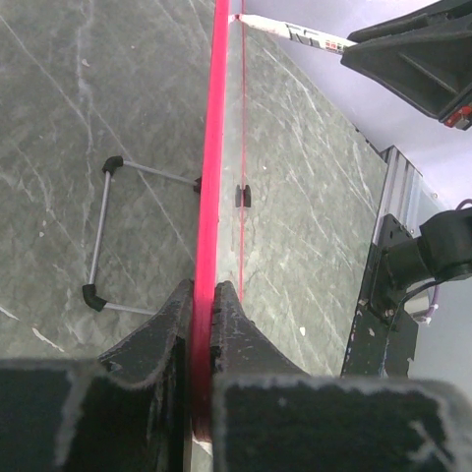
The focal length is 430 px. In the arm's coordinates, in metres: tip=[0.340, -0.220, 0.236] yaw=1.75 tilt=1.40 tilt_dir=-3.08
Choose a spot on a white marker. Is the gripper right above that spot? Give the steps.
White marker: at (291, 31)
Going straight down, the gripper lands at: (42, 374)
Gap right in the image ≈ 0.068 m
Gap up in the image ≈ 0.204 m
Image right, in the arm's axes = (cos(yaw), sin(yaw)) = (cos(1.75), sin(1.75)) = (-0.178, 0.984)
Image up, in the arm's axes = (-sin(yaw), cos(yaw)) = (-0.984, -0.178)
Move = gap right × image right + gap up × image up = 0.068 × (-0.178, 0.984) + 0.204 × (-0.984, -0.178) = (-0.213, 0.031) m
New position = tip + move = (0.340, -0.220) + (-0.213, 0.031) = (0.127, -0.189) m
Distance to move = √((-0.213)² + 0.031²) = 0.215 m
Lined up (within 0.02 m)? 0.215 ≥ 0.02, so no
